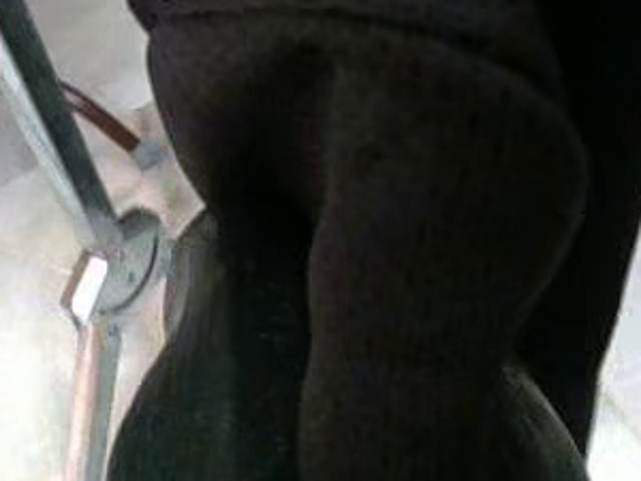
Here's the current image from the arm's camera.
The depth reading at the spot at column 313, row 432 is 6 centimetres.
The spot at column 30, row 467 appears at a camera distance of 77 centimetres.
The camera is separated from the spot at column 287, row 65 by 6 centimetres.
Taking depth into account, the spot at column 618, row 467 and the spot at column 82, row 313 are 48 centimetres apart.
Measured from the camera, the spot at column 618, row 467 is 75 centimetres away.
